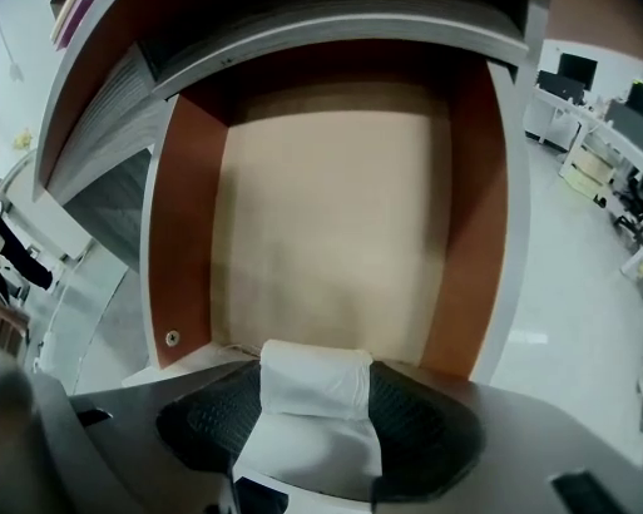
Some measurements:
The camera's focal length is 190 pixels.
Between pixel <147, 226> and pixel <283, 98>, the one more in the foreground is pixel <147, 226>.
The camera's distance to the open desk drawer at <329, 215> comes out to 4.8 inches.
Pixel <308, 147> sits 4.8 inches from the camera.
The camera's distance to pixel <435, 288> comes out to 4.3 inches.
